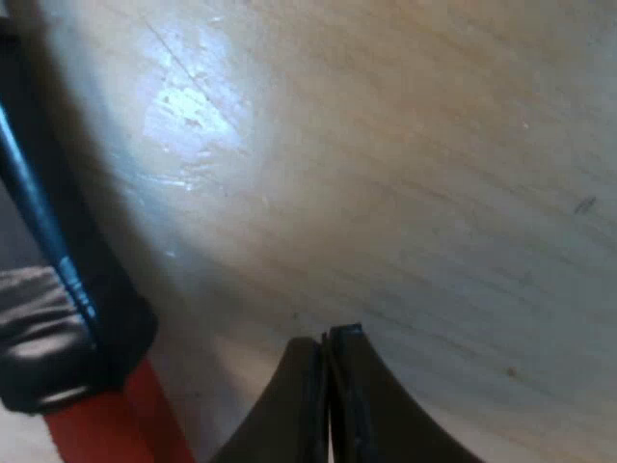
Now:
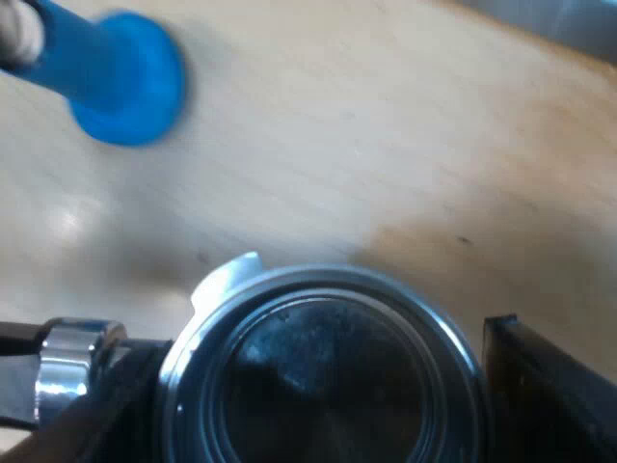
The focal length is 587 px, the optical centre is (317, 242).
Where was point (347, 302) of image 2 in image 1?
out of view
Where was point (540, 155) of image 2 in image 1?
out of view
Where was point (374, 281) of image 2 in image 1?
out of view
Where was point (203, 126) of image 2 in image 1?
out of view
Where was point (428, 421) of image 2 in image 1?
out of view
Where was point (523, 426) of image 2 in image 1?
on the gripper
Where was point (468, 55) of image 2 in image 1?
out of view
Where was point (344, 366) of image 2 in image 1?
out of view
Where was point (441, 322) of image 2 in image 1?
out of view
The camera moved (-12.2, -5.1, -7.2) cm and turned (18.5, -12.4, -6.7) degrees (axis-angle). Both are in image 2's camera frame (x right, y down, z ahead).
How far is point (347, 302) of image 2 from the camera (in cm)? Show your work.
Match in image 1: out of view, so can't triangulate
Depth by eye ≈ 12.0 cm
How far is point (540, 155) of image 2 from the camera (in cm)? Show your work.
Match in image 1: out of view, so can't triangulate
Depth by eye ≈ 20.7 cm
